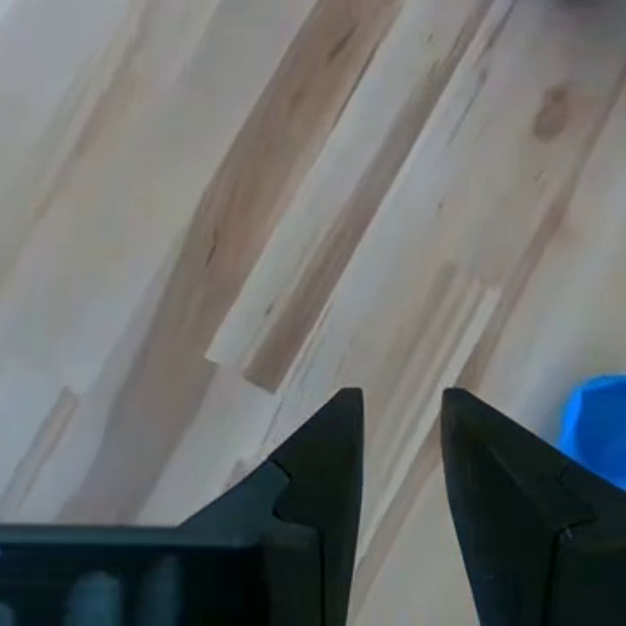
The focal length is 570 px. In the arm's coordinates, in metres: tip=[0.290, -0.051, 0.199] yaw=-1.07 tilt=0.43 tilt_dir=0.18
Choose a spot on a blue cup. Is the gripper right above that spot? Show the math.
Blue cup: pixel (619, 437)
Spot straight below the gripper: (326, 373)
Offset right in the picture ≈ 0.165 m
Offset up in the picture ≈ -0.038 m
Picture right, in the arm's axes = (cos(yaw), sin(yaw)) = (cos(-1.07), sin(-1.07)) = (0.480, -0.877)
Picture up, in the arm's axes = (-sin(yaw), cos(yaw)) = (0.877, 0.480)
Move = offset right × picture right + offset up × picture up = 0.165 × (0.480, -0.877) + (-0.038) × (0.877, 0.480) = (0.046, -0.163) m
Target = tip + move = (0.290, -0.051) + (0.046, -0.163) = (0.336, -0.214) m
Distance to move = √(0.046² + (-0.163)²) = 0.169 m
Lined up (within 0.02 m)? 0.169 ≥ 0.02, so no
